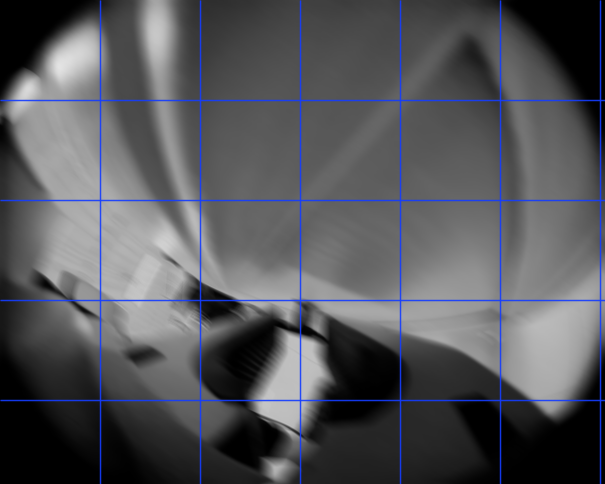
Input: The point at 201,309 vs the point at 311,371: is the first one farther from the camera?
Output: yep
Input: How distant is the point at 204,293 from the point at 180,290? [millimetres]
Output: 187 mm
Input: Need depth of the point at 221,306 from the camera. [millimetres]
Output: 789 mm
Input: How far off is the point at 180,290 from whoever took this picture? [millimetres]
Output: 727 mm
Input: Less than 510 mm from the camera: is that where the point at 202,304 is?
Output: nope
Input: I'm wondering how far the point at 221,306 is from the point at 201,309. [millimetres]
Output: 147 mm
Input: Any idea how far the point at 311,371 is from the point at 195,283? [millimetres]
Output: 816 mm
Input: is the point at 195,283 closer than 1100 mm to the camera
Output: yep
